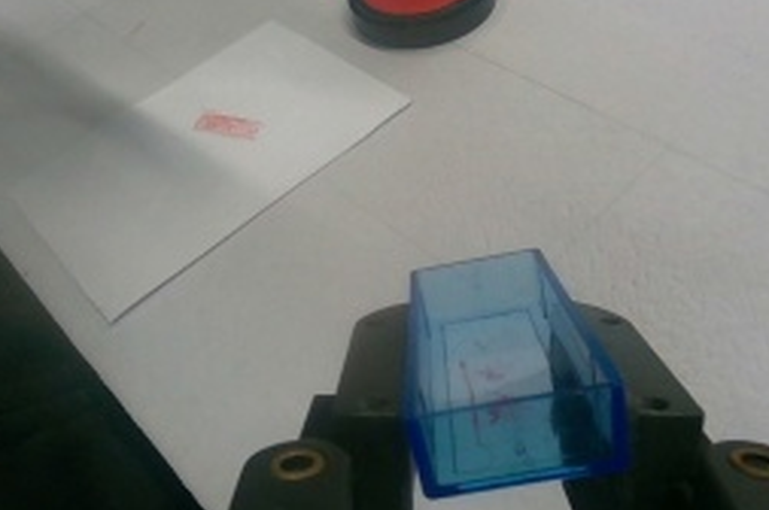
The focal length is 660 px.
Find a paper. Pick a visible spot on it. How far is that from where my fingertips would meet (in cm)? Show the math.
Where the fingertips would meet: at (479, 359), depth ~ 11.2 cm
Paper: at (171, 177), depth ~ 27.4 cm
Forward = object depth - fingertip depth = 27.4 - 11.2 = 16.2 cm
Right of the fingertips ~ -11.5 cm
Down from the fingertips ~ -6.6 cm
Total distance = sqrt(forward**2 + right**2 + down**2) = sqrt(16.2**2 + (-11.5)**2 + (-6.6)**2) = 20.9 cm
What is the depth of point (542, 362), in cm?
8.9
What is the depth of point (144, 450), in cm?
21.7
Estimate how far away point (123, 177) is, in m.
0.278
